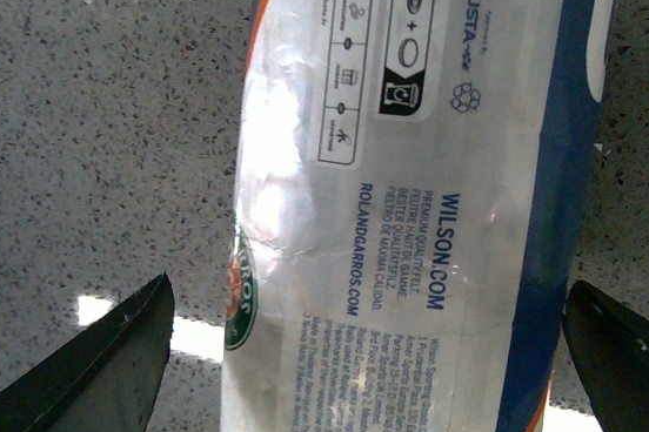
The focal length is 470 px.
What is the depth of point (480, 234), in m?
0.08
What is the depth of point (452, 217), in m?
0.07
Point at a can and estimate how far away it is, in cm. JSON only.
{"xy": [415, 182], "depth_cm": 7.5}
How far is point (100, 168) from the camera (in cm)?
17.8
